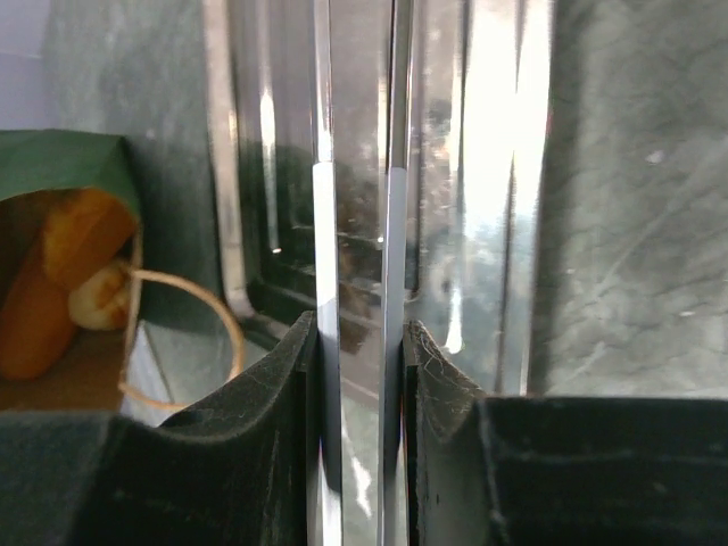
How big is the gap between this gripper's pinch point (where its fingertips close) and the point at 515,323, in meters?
0.071

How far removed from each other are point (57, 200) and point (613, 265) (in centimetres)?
41.1

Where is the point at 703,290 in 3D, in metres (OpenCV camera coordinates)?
(0.104, 0.005, 0.145)

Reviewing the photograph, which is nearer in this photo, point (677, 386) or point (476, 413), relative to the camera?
point (476, 413)

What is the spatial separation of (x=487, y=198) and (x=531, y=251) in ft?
0.103

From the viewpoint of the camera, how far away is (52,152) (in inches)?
13.86

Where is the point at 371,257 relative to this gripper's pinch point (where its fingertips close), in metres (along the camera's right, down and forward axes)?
(0.002, -0.026, 0.107)

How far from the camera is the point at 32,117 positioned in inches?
28.44

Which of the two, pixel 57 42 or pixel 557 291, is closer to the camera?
pixel 557 291

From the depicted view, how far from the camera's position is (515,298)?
18.9 cm

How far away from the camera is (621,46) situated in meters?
0.151

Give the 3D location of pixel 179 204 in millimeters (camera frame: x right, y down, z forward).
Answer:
(-160, -60, 436)

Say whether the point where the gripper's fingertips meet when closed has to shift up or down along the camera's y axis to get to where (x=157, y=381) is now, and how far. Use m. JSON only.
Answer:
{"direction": "down", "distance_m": 0.104}

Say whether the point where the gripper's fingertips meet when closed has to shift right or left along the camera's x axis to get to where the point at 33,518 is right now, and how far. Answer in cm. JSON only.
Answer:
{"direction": "left", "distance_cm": 2.2}

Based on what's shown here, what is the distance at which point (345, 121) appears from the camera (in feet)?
0.834

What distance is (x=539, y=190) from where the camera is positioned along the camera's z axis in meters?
0.173

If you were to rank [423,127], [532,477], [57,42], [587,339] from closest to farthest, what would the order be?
[532,477] → [587,339] → [423,127] → [57,42]

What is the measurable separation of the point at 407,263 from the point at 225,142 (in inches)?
7.17

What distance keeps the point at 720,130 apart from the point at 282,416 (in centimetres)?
14.2

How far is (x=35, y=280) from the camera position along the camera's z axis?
1.417ft

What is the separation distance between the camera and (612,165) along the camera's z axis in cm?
15.9

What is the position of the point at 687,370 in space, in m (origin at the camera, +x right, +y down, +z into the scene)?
(0.104, 0.031, 0.152)

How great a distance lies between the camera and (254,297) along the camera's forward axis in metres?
0.359

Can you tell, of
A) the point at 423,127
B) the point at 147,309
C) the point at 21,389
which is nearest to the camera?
the point at 423,127

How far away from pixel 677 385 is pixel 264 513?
14.8cm

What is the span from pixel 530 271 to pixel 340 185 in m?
0.122

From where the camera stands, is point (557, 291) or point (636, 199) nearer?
point (636, 199)
